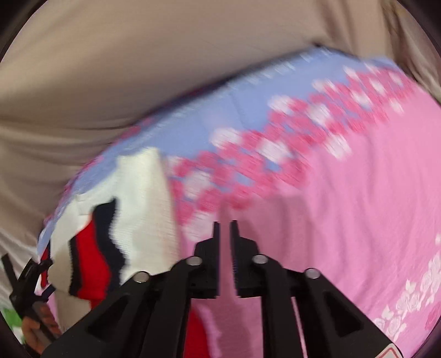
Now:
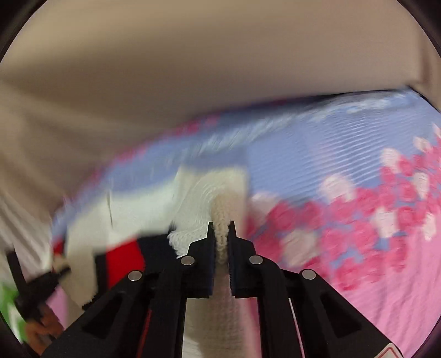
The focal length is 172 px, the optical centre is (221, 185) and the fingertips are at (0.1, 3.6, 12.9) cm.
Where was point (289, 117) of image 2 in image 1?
[200, 99]
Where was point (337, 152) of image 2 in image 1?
[228, 112]
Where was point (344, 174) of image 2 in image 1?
[232, 126]
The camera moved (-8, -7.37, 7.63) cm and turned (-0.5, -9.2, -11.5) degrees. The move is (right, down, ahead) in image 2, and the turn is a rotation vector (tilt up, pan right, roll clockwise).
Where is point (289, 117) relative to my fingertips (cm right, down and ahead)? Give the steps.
Match in image 1: (200, 99)
Lens distortion: too large to triangulate
Estimated depth ≈ 26.8 cm
Right of the camera ≈ 12.1 cm
Down from the camera ≈ -12.1 cm
Offset = (right, down, depth) - fingertips = (12.1, -12.1, 26.8) - (0.1, 3.6, 12.9) = (12.0, -15.7, 13.9) cm
Between the fingers? no
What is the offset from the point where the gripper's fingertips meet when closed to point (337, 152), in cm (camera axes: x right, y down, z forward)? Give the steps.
Match in image 1: (228, 112)
Lens distortion: too large to triangulate
Estimated depth ≈ 19.8 cm
Right of the camera ≈ 16.5 cm
Down from the camera ≈ -4.7 cm
Offset = (right, down, depth) - fingertips = (16.5, -4.7, 19.8) - (0.1, 3.6, 12.9) = (16.4, -8.3, 6.9) cm
Between the fingers? no
